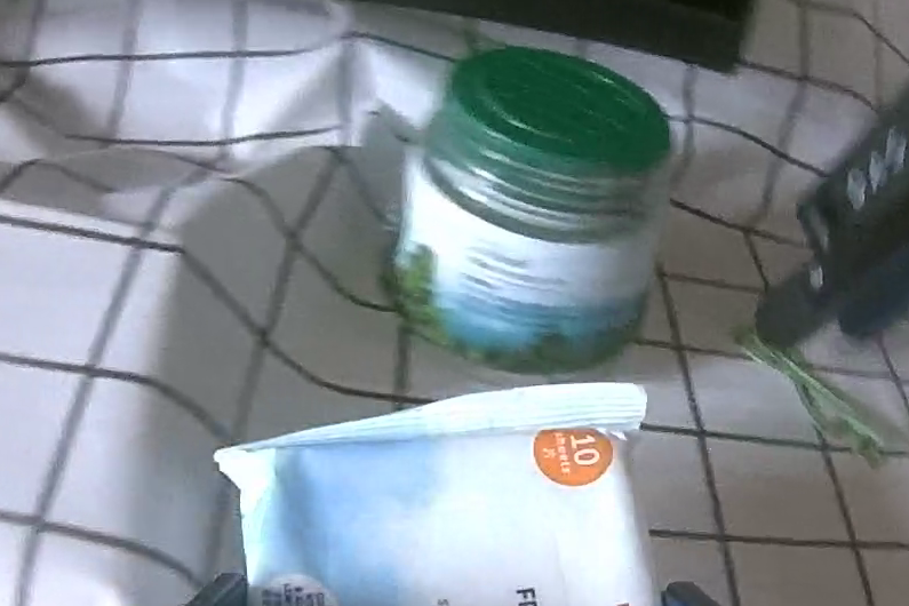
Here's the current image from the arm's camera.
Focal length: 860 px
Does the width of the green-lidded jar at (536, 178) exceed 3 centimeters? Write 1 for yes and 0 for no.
1
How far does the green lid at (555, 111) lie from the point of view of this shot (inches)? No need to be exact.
9 inches.
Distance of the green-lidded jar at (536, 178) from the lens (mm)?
207 millimeters.
